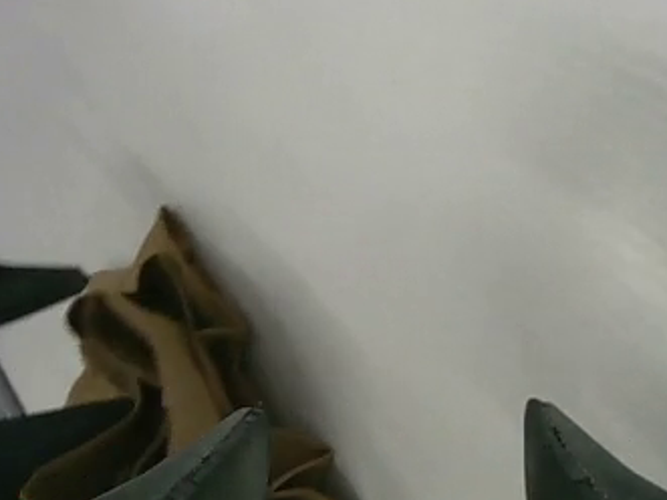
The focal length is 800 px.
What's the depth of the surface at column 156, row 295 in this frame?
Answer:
32.5 cm.
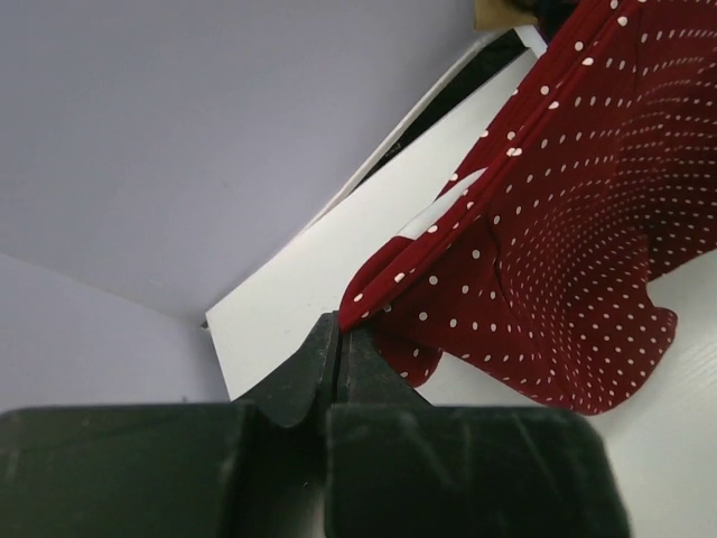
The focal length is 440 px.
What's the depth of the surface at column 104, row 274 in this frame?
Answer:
57.5 cm.
